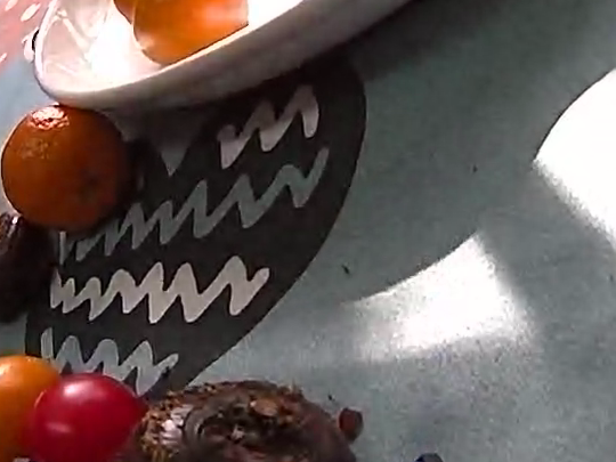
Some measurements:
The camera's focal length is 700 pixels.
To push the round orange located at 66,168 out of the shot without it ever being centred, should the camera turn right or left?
right
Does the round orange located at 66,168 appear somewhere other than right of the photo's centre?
yes
